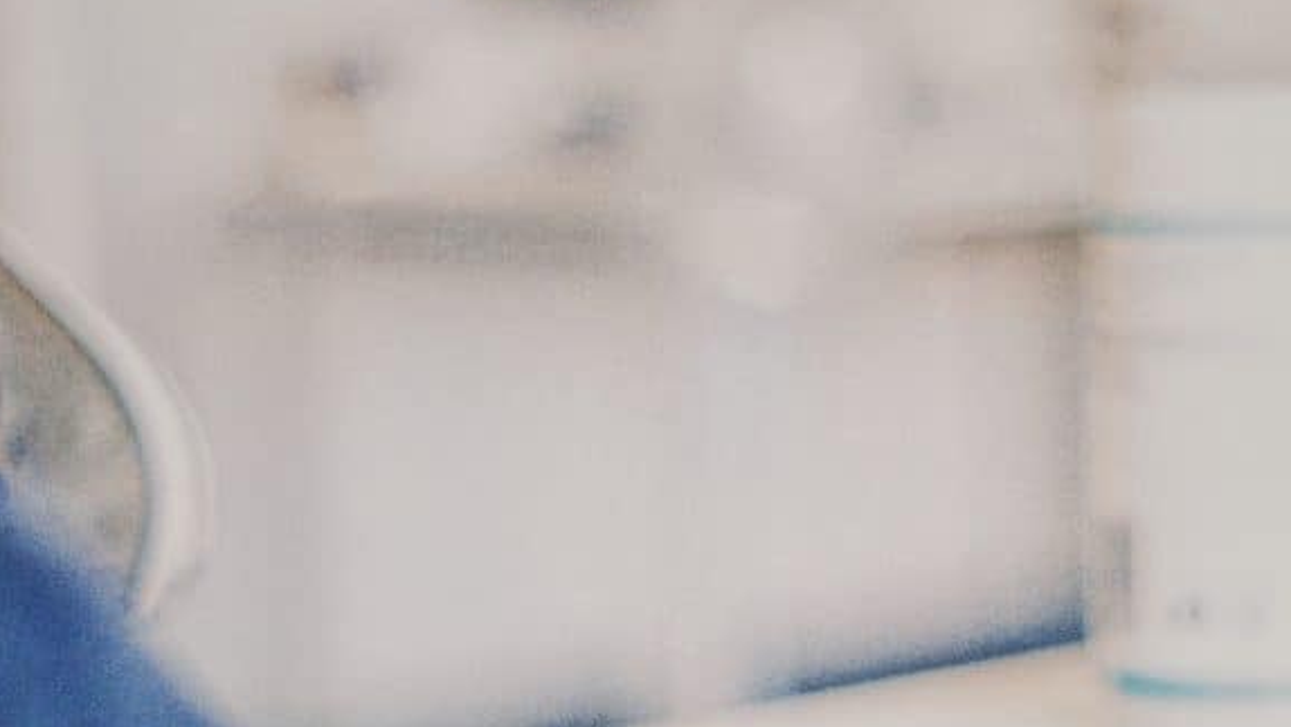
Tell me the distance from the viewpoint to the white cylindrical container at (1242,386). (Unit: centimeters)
102.7 cm
